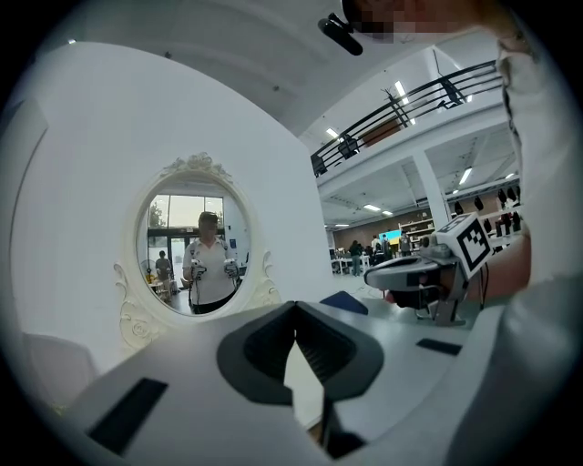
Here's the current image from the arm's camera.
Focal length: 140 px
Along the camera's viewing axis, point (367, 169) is 2315 mm out.
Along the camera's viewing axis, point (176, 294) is 381 mm out.
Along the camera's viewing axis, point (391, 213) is 5255 mm out.
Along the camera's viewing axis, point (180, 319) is 353 mm out.
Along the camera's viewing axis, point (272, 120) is 867 mm out.
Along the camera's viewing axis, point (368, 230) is 5627 mm out.
